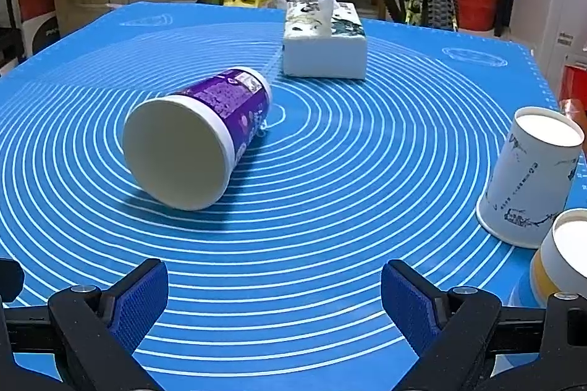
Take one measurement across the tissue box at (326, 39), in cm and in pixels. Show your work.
True size ≈ 8.6 cm
Edge pixels: (283, 38), (366, 41)
Size in the image = √((366 − 283)² + (41 − 38)²) = 83 px
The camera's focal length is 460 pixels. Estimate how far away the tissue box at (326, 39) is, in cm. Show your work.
Depth = focal length × true size / size in the image = 460 × 8.6 / 83 = 47.7 cm
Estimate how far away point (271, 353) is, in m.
0.222
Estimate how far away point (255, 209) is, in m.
0.316
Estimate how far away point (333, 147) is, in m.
0.382
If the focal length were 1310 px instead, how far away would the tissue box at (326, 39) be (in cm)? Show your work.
Depth = focal length × true size / size in the image = 1310 × 8.6 / 83 = 135.7 cm
